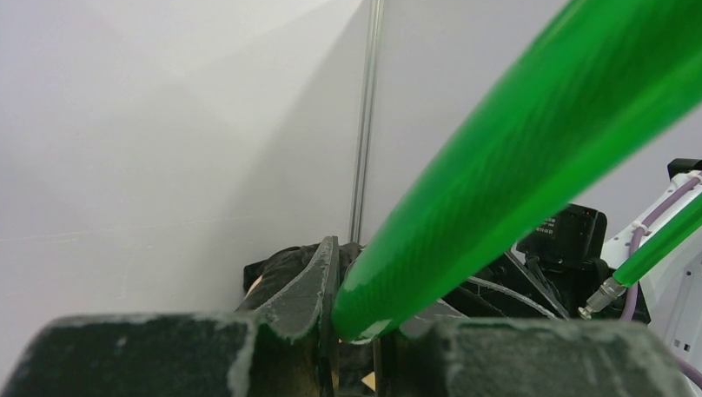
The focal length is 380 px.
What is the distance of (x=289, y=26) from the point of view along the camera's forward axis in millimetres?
881

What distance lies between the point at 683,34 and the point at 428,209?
3.6 cm

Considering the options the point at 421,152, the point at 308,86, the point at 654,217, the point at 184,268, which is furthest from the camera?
the point at 421,152

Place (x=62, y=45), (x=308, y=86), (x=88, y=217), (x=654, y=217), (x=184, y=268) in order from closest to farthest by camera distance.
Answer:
(x=654, y=217) → (x=62, y=45) → (x=88, y=217) → (x=184, y=268) → (x=308, y=86)

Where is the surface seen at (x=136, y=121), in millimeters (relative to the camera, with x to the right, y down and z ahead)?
(-373, -135, 663)

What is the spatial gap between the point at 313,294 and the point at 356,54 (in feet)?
3.514

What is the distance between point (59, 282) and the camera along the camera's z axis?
0.609m

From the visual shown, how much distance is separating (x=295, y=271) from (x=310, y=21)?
0.614 metres

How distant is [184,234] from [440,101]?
27.23 inches

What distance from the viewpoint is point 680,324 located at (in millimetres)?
436

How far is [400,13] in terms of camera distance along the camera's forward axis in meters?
1.046

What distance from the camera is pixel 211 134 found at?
77.4 centimetres

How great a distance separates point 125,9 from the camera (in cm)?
62.5

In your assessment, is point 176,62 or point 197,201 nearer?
point 176,62

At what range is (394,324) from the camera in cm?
6.9

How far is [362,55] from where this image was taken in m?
1.086

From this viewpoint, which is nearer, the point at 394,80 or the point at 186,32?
the point at 186,32

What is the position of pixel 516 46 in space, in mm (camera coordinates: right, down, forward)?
(385, -353, 853)

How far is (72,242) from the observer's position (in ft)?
2.014

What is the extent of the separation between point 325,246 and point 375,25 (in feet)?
3.541

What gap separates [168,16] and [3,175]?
362mm

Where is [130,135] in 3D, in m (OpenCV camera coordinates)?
(-0.382, -0.109, 0.660)
